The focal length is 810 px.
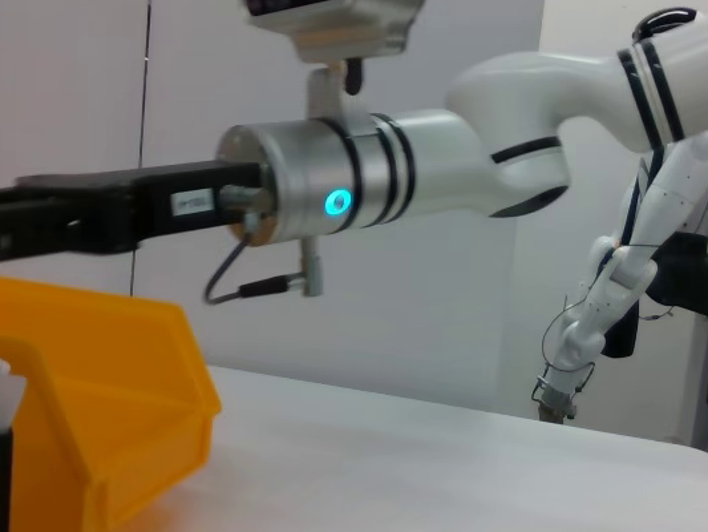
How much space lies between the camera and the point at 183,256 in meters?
0.865

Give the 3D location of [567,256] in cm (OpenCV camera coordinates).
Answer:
(64.5, -3.0, 247.0)

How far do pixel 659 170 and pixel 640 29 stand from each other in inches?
14.29

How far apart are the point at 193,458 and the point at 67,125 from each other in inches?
19.83

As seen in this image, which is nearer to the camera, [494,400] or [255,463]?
[255,463]

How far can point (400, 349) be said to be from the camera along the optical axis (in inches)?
32.71

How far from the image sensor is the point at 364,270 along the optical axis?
0.830 metres

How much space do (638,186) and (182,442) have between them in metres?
1.686

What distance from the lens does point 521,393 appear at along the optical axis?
8.239 feet

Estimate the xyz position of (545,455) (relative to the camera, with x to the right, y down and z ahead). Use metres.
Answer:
(0.156, 0.155, 0.667)

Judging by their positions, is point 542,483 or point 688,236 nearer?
point 542,483

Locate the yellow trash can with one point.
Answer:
[76, 406]

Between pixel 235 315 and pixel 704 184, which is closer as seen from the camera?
pixel 235 315

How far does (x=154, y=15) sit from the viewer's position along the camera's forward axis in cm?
84.7

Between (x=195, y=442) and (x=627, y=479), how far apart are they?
1.136ft

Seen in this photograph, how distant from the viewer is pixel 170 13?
0.844 m

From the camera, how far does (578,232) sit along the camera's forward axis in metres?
2.459

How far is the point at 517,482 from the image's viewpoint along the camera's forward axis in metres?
0.603
